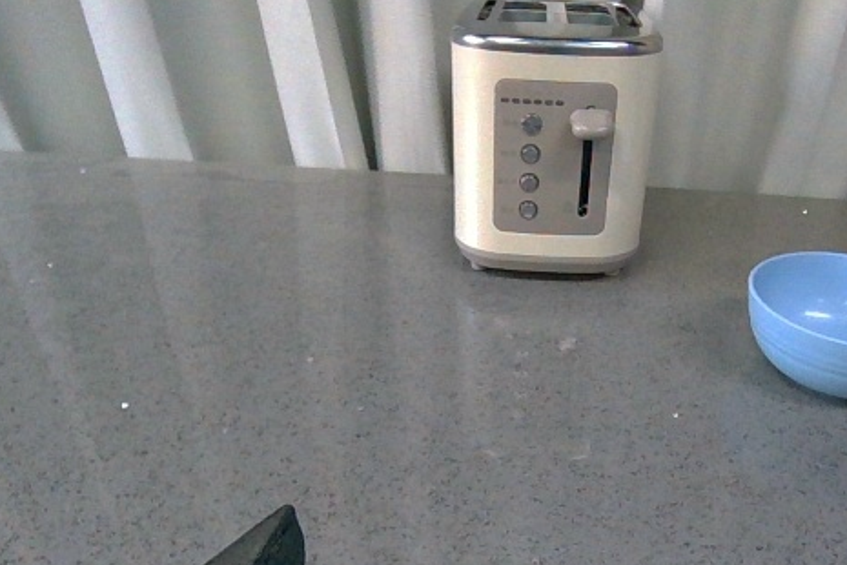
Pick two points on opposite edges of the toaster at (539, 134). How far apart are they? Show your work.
True size ≈ 14.2 cm
Edges: (453, 131), (650, 140)
Size in the image = sqrt((650 - 453)^2 + (140 - 131)^2) = 197 px
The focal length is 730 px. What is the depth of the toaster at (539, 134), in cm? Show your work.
Distance = focal length * true size / size in the image = 730 * 14.2 / 197 = 52.6 cm
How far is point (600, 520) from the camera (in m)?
0.356
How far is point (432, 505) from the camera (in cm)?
36.0
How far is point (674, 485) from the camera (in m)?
0.379
